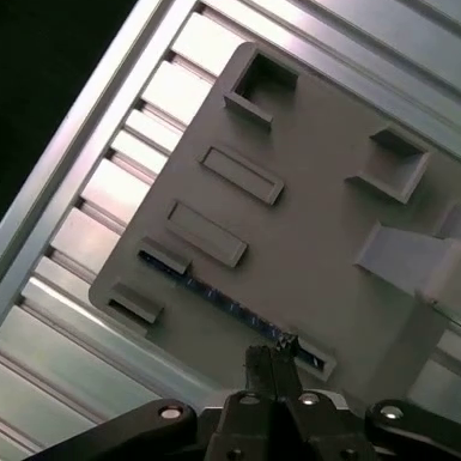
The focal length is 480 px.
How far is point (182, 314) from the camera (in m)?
0.316
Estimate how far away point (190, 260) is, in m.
0.316
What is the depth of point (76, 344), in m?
0.323
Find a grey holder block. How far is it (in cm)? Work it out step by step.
Position in the image: (449, 274)
Endpoints: (420, 299), (456, 239)
Apparent span = sqrt((456 - 420)^2 + (299 - 239)^2) = 70 px
Physical span: about 2.7 cm
Depth = focal length * physical span / apparent span = 480 * 2.7 / 70 = 18.5 cm
